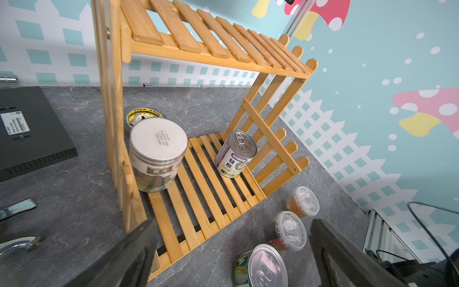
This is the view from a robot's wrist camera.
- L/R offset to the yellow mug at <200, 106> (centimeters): Not found
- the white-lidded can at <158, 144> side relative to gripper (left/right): left
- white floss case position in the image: No white floss case in this image
